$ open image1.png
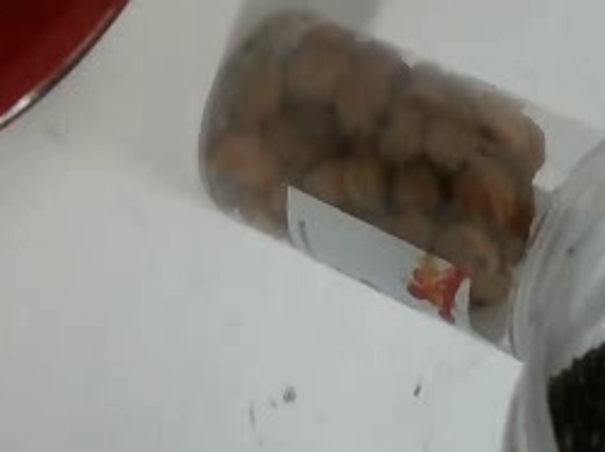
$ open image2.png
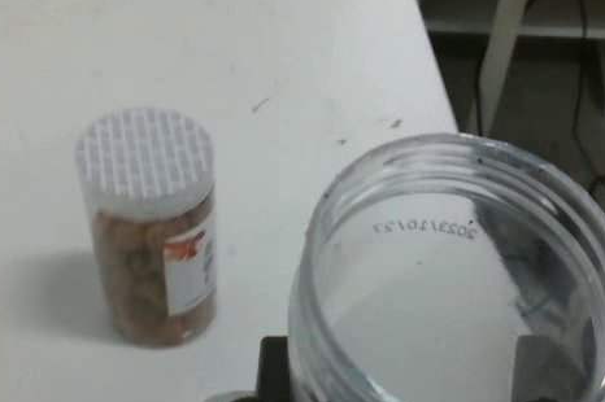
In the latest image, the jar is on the left.
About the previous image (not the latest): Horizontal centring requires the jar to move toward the left.
